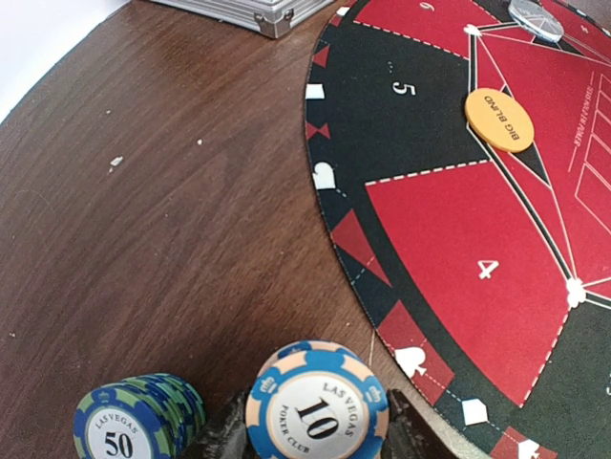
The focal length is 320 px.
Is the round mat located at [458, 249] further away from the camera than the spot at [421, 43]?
No.
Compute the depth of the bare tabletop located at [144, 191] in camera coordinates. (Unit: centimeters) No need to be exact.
The range from the camera to the bare tabletop located at [144, 191] is 16cm.
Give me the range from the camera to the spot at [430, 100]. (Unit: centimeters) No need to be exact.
From the lens, the spot at [430, 100] is about 17cm away.
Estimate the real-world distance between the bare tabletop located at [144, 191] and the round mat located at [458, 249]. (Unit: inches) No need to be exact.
As the crow flies, the bare tabletop located at [144, 191] to the round mat located at [458, 249] is 7in.
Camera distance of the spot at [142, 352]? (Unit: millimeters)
From where the picture was taken, the spot at [142, 352] is about 131mm away.
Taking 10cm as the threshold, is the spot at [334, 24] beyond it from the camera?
Yes.
